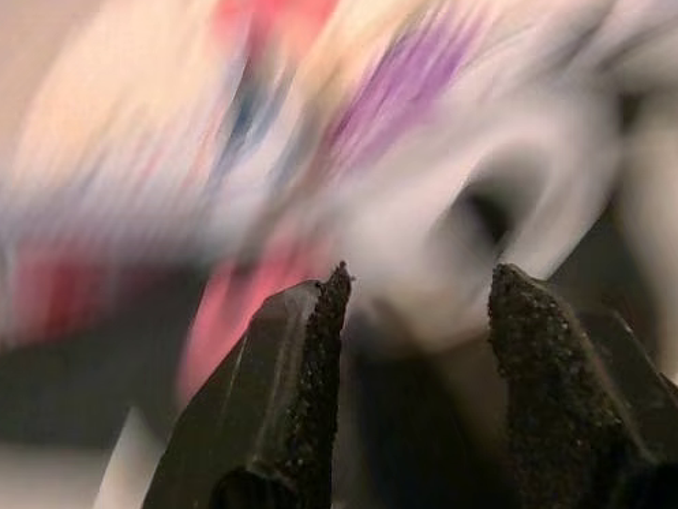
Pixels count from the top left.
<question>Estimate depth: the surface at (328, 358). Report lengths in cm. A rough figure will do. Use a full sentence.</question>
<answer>The surface at (328, 358) sits 9 cm from the camera.</answer>
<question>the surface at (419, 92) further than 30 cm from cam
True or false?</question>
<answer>false</answer>
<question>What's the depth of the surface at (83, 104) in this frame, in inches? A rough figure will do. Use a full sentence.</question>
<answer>The camera is separated from the surface at (83, 104) by 11 in.</answer>
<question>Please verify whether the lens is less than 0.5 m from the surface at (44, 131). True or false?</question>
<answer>true</answer>
